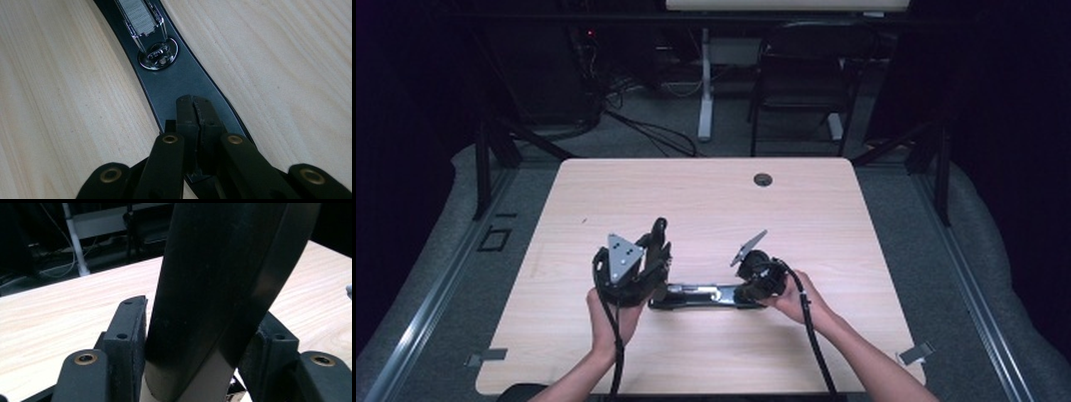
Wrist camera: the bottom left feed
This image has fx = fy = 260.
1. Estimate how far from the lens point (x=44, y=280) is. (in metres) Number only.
1.693
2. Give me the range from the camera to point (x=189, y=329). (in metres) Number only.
0.077
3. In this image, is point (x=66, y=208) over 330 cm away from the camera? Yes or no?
No.
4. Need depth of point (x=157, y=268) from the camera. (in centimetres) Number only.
52.0
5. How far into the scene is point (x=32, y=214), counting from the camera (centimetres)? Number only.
179.8
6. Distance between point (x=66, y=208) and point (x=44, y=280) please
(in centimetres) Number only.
49.1
